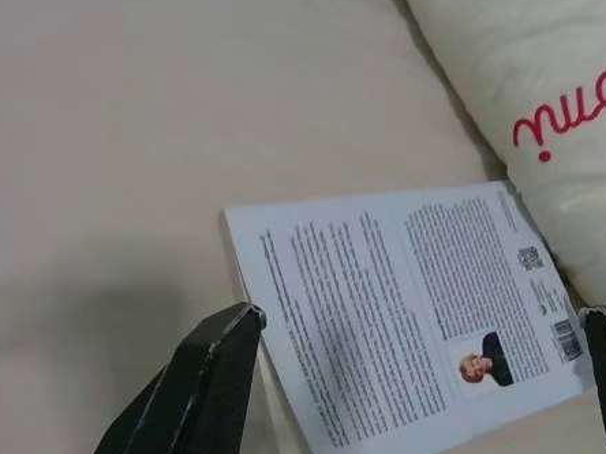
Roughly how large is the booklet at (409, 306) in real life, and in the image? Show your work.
True size ~ 14.9 cm
Edges: (362, 195), (466, 441)
Size in the image = sqrt((466 - 362)**2 + (441 - 195)**2) = 267 px
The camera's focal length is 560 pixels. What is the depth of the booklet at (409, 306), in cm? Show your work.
Distance from the camera = focal length * true size / size in the image = 560 * 14.9 / 267 = 31.3 cm
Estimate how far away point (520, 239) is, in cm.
35.1
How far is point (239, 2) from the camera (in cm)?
33.1
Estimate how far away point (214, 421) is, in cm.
8.2
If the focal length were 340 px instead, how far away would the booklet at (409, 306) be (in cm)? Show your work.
Distance from the camera = focal length * true size / size in the image = 340 * 14.9 / 267 = 19.0 cm
